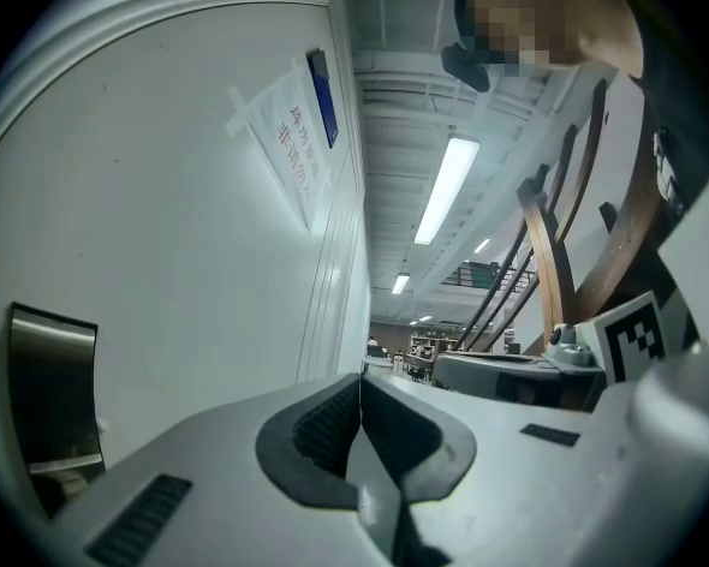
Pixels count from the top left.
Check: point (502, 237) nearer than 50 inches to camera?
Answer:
no
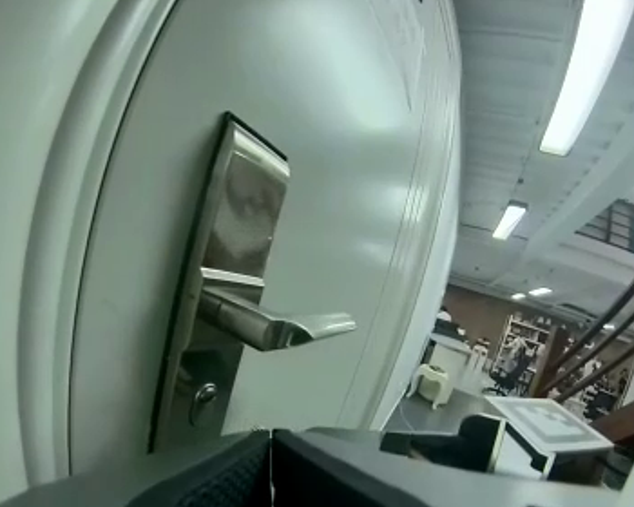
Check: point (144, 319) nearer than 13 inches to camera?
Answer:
yes
